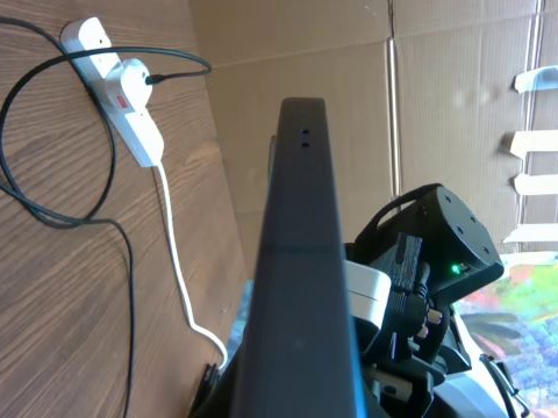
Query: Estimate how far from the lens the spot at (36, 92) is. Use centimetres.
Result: about 37.4 centimeters
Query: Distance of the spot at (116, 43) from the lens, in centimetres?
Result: about 53.5 centimeters
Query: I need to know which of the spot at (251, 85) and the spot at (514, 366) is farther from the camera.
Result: the spot at (514, 366)
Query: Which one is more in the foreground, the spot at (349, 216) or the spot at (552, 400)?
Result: the spot at (349, 216)
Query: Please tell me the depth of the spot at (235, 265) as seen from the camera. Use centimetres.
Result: about 99.6 centimeters
